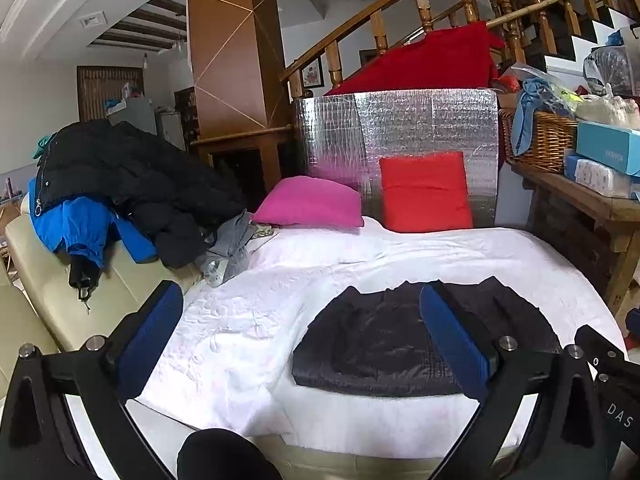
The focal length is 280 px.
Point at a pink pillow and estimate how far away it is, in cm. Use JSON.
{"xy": [299, 200], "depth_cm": 100.5}
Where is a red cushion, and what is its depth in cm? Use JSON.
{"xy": [424, 189], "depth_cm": 112.7}
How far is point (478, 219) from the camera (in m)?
1.19
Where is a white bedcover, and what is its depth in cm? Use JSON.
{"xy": [222, 372], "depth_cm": 49.5}
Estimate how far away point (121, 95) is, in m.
3.81
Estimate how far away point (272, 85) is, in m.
1.26
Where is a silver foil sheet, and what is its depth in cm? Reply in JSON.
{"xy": [350, 131], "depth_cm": 129.3}
